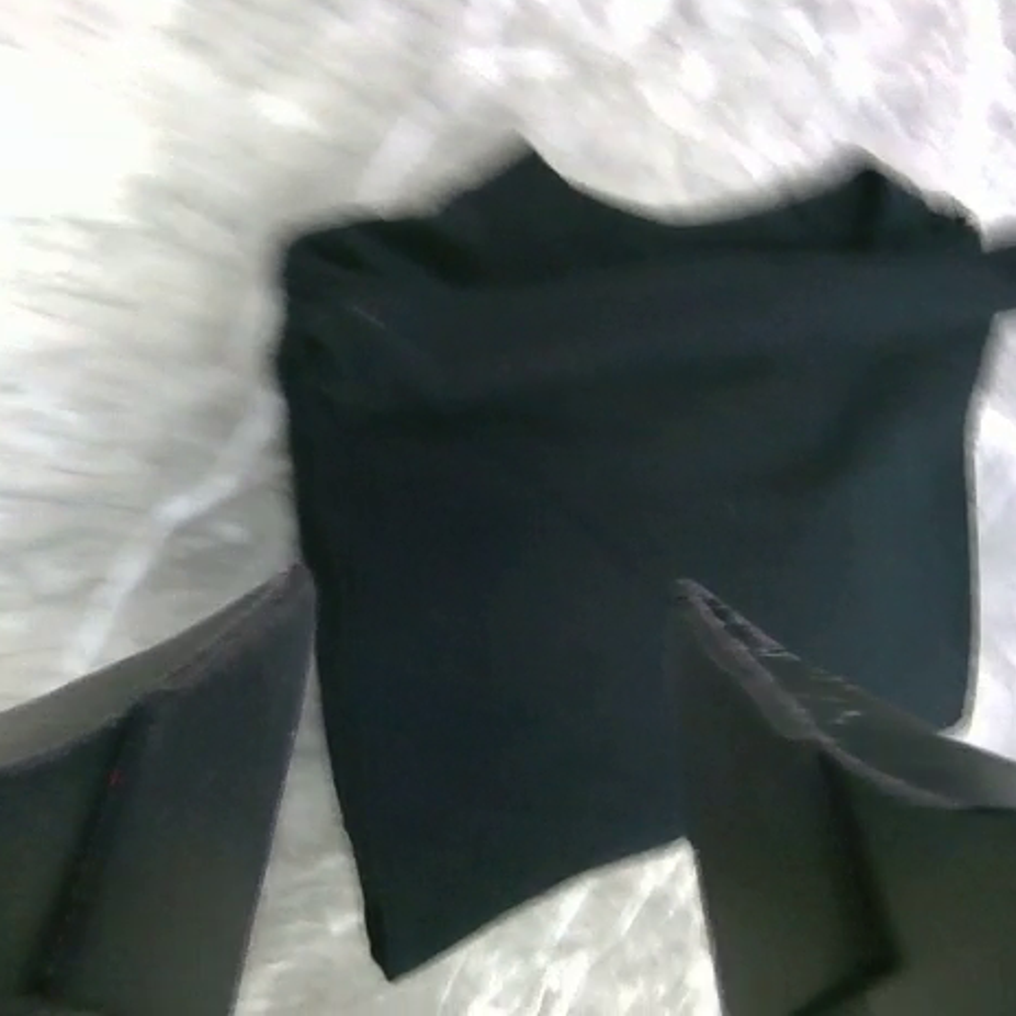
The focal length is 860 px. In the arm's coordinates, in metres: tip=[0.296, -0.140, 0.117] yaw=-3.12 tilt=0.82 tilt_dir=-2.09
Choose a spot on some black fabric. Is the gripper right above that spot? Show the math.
Black fabric: at (571, 402)
Spot straight below the gripper: (326, 493)
Gap right in the picture ≈ 0.073 m
Gap up in the picture ≈ 0.023 m
Picture right, in the arm's axes = (cos(yaw), sin(yaw)) = (cos(-3.12), sin(-3.12)) = (-1.000, -0.022)
Picture up, in the arm's axes = (-sin(yaw), cos(yaw)) = (0.022, -1.000)
Move = gap right × picture right + gap up × picture up = 0.073 × (-1.000, -0.022) + 0.023 × (0.022, -1.000) = (-0.072, -0.025) m
Target = tip + move = (0.296, -0.140) + (-0.072, -0.025) = (0.224, -0.165) m
Length of the move = √((-0.072)² + (-0.025)²) = 0.076 m
Lined up (within 0.02 m)? 0.076 ≥ 0.02, so no
